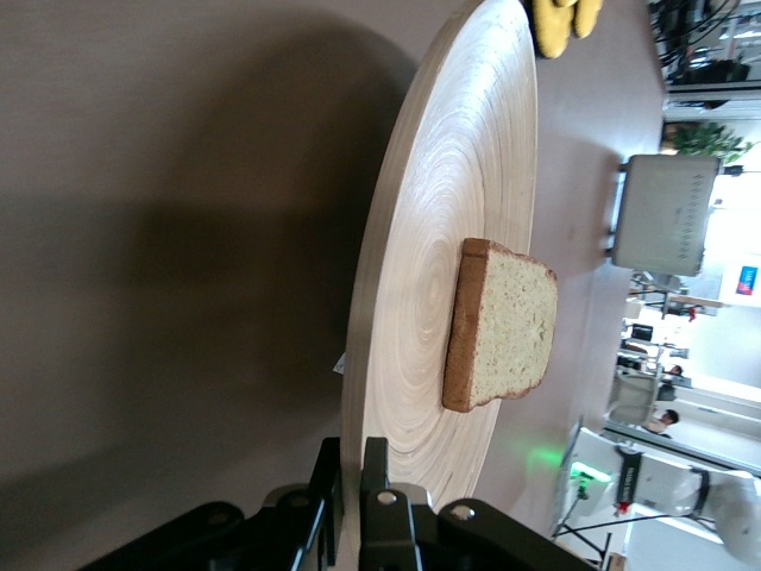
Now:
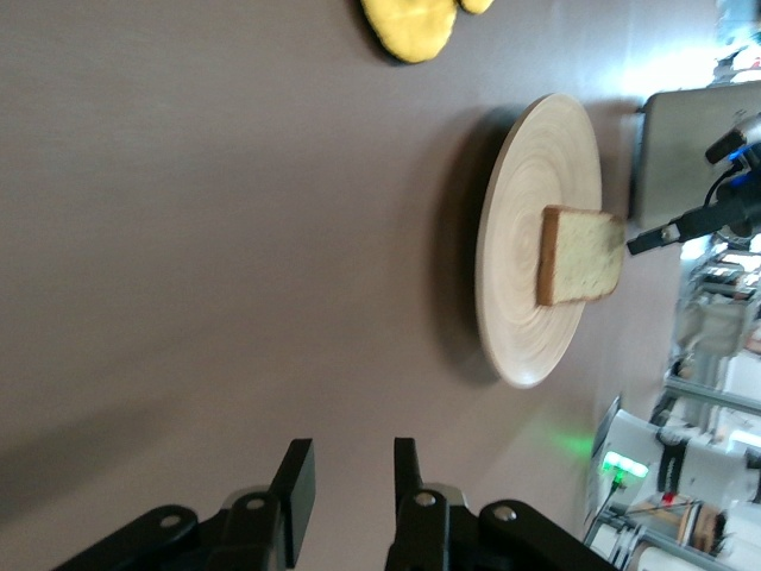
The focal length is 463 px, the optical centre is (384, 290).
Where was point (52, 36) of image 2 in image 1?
out of view
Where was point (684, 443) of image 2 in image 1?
[640, 454]
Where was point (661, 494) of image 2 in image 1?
[619, 500]
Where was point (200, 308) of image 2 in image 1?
hidden
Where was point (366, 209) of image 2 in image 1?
hidden
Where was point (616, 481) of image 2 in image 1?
[580, 489]
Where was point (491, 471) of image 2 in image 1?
[518, 428]
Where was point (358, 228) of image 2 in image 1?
hidden
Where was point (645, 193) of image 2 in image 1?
[622, 232]
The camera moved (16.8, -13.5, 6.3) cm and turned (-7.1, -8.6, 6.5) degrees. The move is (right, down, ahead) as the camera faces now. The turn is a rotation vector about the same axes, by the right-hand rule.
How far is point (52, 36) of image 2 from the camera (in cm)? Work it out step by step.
Same point in image 1: out of view, so can't triangulate
Estimated depth ≈ 17.5 cm
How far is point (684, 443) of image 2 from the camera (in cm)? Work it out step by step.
Same point in image 1: (640, 454)
Lens distortion: small
Corrected for the turn = (640, 454) rotated by (7.1, 8.6, -6.5) degrees = (744, 370)
Shift in y = 370 - 443 = -73 px
Pixels from centre = 370 - 290 = 80 px
Depth = (focal length × move down - pixels from centre × move ahead) / shift = (463 × (-13.5) - 80 × 6.3) / (-73) = (-6250.5 - 504) / (-73) = -6754.5 / (-73) = 92.5 cm
